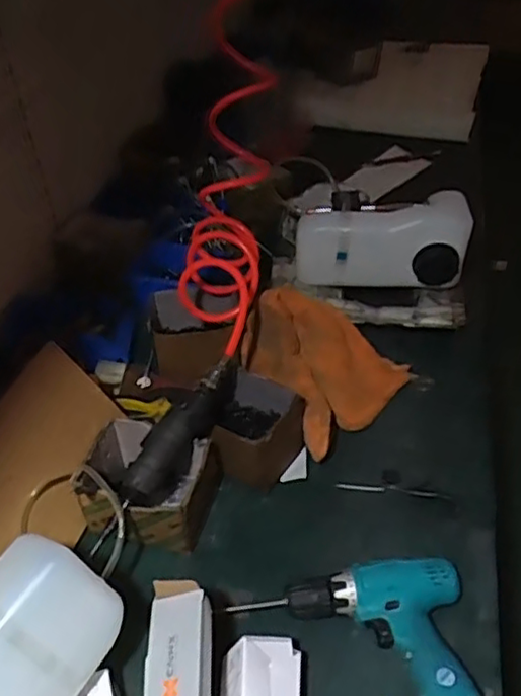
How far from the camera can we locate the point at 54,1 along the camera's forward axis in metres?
1.119

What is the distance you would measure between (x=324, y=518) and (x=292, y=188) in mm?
656

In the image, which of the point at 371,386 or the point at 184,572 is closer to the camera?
the point at 184,572

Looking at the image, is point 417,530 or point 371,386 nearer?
point 417,530

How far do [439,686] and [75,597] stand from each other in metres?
0.347

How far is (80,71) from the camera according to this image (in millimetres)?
1214

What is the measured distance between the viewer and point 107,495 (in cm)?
70.4

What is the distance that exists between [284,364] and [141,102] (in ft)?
2.090

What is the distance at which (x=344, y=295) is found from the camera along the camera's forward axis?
1031 mm

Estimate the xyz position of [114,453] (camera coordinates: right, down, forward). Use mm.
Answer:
(-188, 135, 827)

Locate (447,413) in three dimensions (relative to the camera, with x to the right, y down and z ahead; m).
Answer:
(0.274, 0.096, 0.952)

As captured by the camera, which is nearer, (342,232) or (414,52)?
(342,232)

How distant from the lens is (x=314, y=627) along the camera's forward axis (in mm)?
682

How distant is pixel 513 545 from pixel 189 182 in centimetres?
112.2

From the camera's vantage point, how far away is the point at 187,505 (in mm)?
700

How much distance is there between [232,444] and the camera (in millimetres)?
782

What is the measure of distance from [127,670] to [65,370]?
36.3 cm

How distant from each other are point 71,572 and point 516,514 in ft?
4.328

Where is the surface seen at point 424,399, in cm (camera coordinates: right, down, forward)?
(24.1, 7.6, 95.8)

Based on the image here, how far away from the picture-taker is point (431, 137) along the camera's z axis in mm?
1521

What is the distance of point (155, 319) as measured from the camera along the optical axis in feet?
3.324

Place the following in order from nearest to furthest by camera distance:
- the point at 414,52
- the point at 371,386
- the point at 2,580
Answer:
1. the point at 2,580
2. the point at 371,386
3. the point at 414,52

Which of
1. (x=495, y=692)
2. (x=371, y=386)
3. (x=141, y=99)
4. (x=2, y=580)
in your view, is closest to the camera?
(x=2, y=580)
